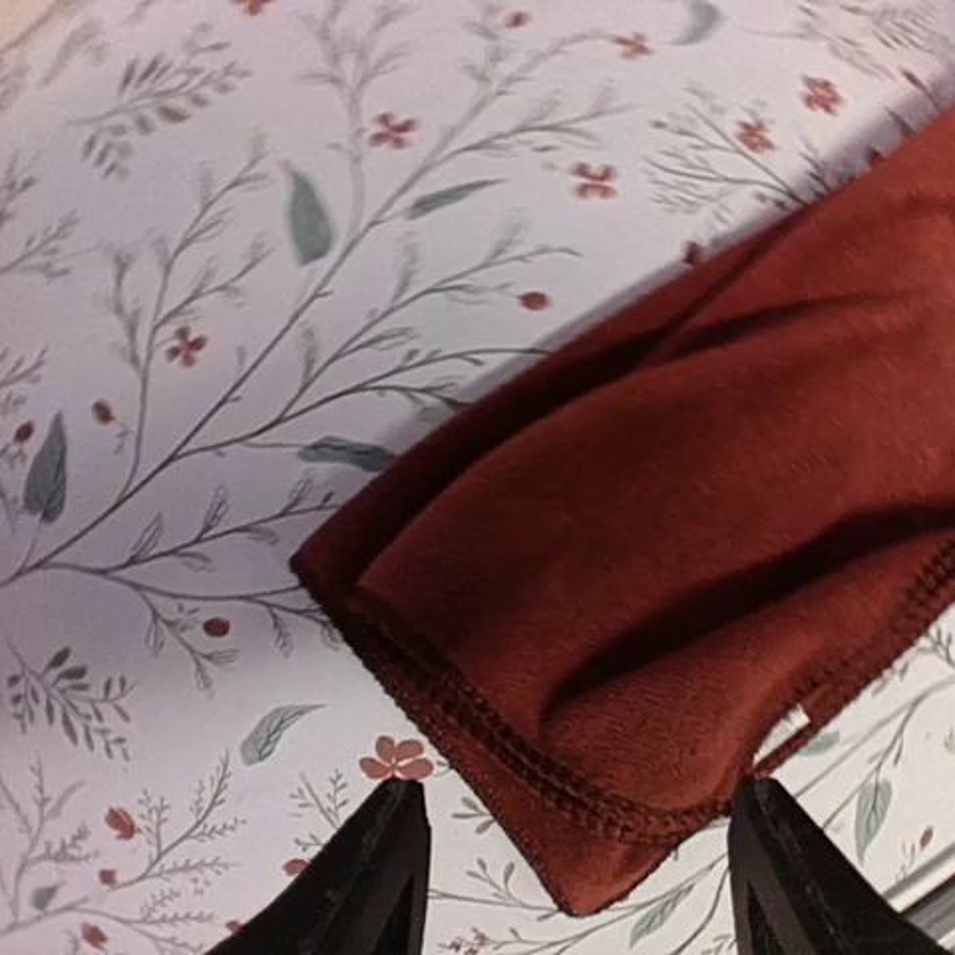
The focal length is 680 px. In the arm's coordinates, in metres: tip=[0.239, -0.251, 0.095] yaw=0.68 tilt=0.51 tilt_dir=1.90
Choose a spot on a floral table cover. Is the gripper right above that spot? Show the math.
Floral table cover: at (259, 233)
Going straight down, the gripper lands at: (524, 676)
Gap right in the image ≈ -0.077 m
Gap up in the image ≈ 0.121 m
Image right, in the arm's axes = (cos(yaw), sin(yaw)) = (cos(0.68), sin(0.68)) = (0.778, 0.629)
Image up, in the arm's axes = (-sin(yaw), cos(yaw)) = (-0.629, 0.778)
Move = gap right × image right + gap up × image up = -0.077 × (0.778, 0.629) + 0.121 × (-0.629, 0.778) = (-0.136, 0.046) m
Goal = tip + move = (0.239, -0.251) + (-0.136, 0.046) = (0.103, -0.205) m
Distance to move = √((-0.136)² + 0.046²) = 0.144 m
Lined up (within 0.02 m)? 0.144 ≥ 0.02, so no
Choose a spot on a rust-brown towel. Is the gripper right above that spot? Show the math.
Rust-brown towel: at (697, 526)
Going straight down, the gripper lands at: (524, 676)
Gap right in the image ≈ 0.046 m
Gap up in the image ≈ 0.039 m
Image right, in the arm's axes = (cos(yaw), sin(yaw)) = (cos(0.68), sin(0.68)) = (0.778, 0.629)
Image up, in the arm's axes = (-sin(yaw), cos(yaw)) = (-0.629, 0.778)
Move = gap right × image right + gap up × image up = 0.046 × (0.778, 0.629) + 0.039 × (-0.629, 0.778) = (0.011, 0.059) m
Goal = tip + move = (0.239, -0.251) + (0.011, 0.059) = (0.250, -0.192) m
Distance to move = √(0.011² + 0.059²) = 0.060 m
Lined up (within 0.02 m)? 0.060 ≥ 0.02, so no
